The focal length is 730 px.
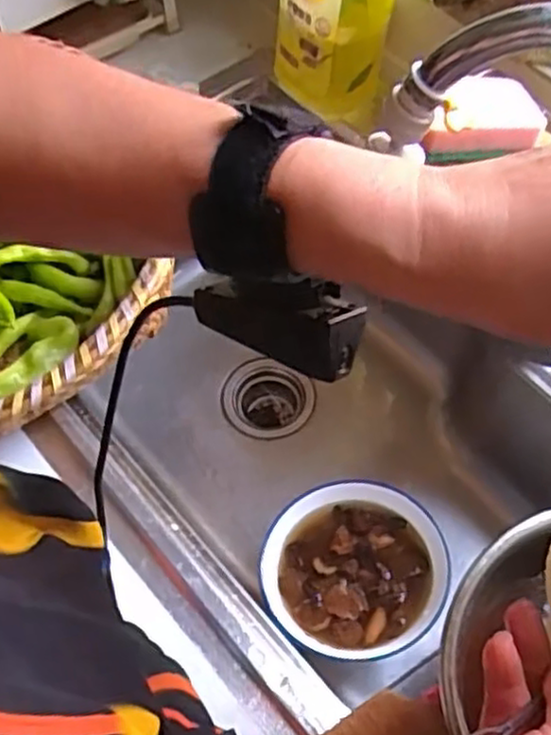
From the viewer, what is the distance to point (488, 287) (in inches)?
9.92

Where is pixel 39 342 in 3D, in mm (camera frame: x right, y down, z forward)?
(-201, -16, 655)

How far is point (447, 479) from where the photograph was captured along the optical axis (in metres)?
0.86

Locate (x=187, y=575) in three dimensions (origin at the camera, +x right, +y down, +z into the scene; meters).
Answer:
(-0.068, 0.170, 0.574)

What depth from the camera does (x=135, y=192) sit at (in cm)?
27.6

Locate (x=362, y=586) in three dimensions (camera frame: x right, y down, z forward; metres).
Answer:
(0.085, 0.212, 0.672)

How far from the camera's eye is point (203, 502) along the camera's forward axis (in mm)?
817

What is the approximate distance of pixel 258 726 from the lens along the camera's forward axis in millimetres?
508

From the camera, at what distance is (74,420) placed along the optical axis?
2.170 feet

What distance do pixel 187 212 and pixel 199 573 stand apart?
373 millimetres

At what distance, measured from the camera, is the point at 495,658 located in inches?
10.60

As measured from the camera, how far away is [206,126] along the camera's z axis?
273mm

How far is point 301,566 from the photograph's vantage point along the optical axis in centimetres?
68.7
